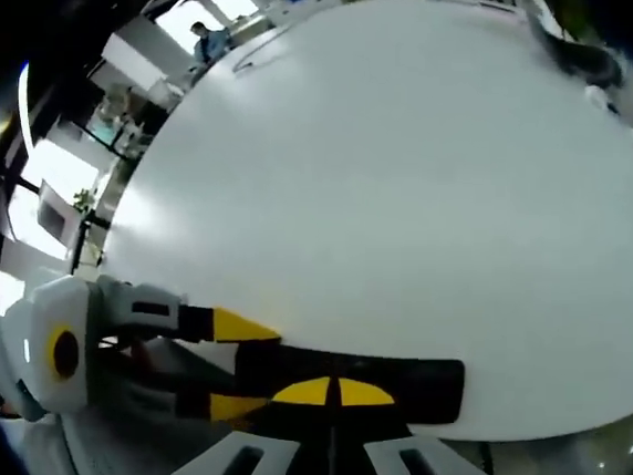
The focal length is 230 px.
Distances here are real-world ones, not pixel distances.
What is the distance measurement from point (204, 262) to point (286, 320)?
11.9cm

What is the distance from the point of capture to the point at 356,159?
186 mm

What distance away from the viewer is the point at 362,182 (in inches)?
6.88

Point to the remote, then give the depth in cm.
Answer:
(418, 384), 9.5 cm

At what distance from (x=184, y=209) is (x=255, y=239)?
0.163 metres

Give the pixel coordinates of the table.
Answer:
(396, 179)

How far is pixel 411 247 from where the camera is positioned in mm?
139

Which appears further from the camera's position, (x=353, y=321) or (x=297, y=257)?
(x=297, y=257)

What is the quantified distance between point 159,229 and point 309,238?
0.275 meters

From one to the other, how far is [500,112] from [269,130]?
0.256 metres

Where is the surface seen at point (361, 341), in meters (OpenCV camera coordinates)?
(0.027, 0.062, 0.129)

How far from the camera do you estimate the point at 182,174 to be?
34.7 cm

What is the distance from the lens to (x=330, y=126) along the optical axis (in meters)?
0.219

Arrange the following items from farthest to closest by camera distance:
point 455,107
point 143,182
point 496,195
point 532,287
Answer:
point 143,182 → point 455,107 → point 496,195 → point 532,287

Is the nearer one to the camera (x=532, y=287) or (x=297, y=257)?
(x=532, y=287)

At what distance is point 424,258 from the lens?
13.3 centimetres

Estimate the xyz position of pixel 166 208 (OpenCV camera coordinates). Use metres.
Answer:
(-0.243, -0.054, 0.323)

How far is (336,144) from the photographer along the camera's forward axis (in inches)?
8.03

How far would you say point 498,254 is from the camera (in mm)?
112
